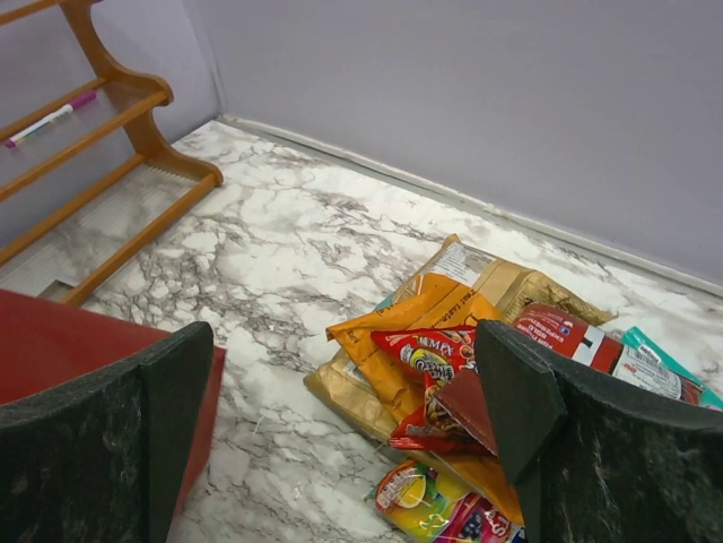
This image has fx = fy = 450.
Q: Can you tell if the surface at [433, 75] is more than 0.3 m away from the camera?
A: Yes.
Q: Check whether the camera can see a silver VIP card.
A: No.
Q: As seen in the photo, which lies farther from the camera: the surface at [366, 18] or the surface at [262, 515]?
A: surface at [366, 18]
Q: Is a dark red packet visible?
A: Yes.
